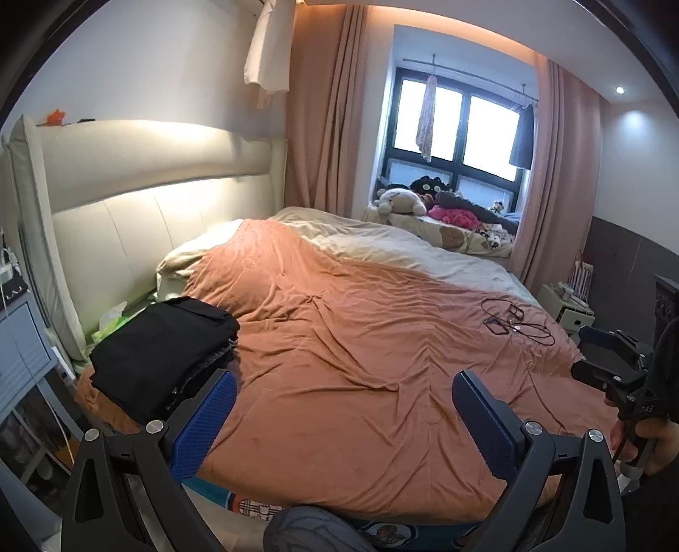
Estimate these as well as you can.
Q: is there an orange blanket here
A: Yes.
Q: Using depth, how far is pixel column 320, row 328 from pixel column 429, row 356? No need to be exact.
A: 1 foot.
